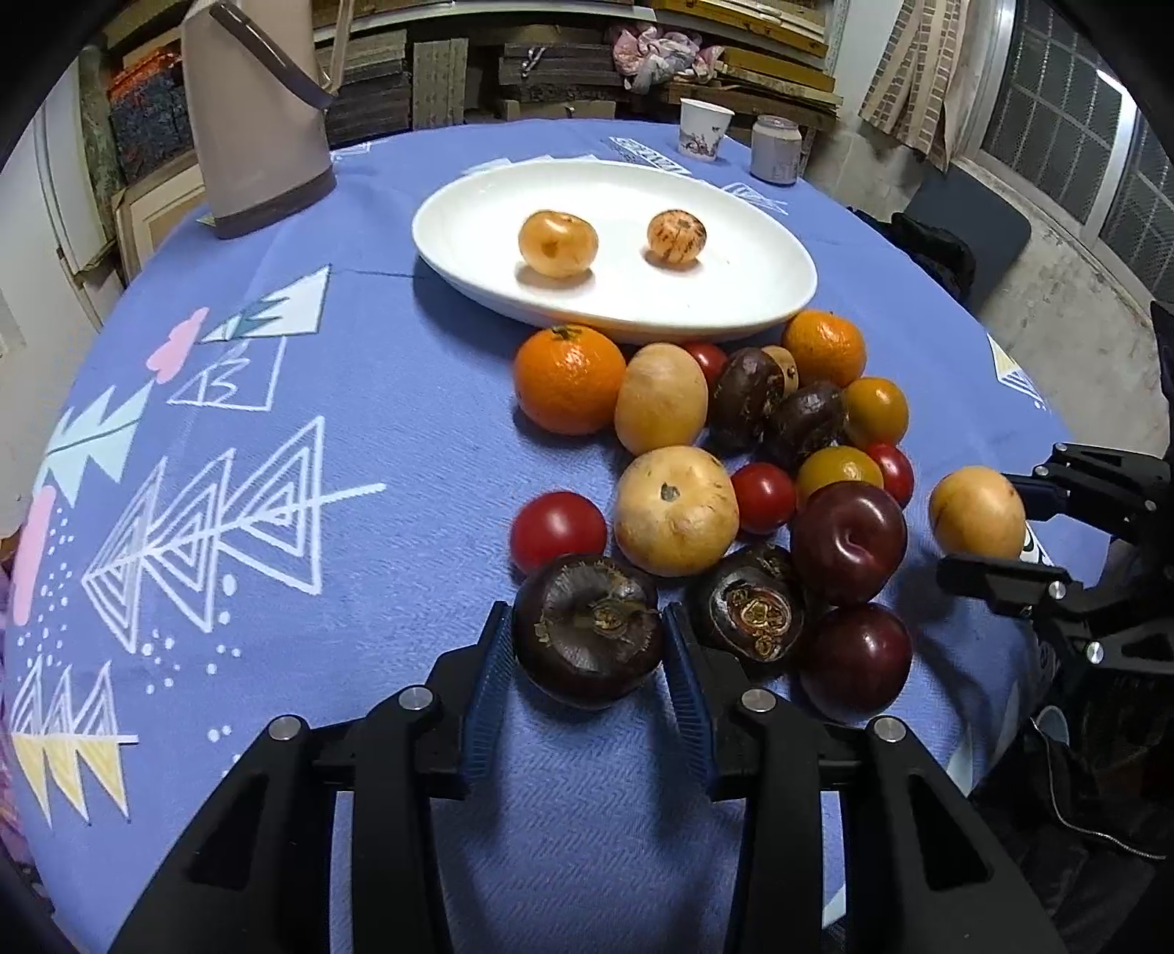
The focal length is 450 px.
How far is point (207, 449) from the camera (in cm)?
16.6
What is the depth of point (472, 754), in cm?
7.2
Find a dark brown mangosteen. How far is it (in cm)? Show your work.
Position in the image: (588, 639)
Endpoints: (588, 554), (588, 708)
Apparent size = 708 - 554 = 154 px
Actual size ≈ 4.0 cm
Distance = focal length × actual size / apparent size = 450 × 4.0 / 154 = 11.7 cm
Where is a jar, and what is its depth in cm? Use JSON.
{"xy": [778, 147], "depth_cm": 39.7}
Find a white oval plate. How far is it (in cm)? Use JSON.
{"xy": [764, 294], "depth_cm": 25.1}
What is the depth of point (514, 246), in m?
0.259
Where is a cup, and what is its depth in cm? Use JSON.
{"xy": [705, 129], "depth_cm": 42.2}
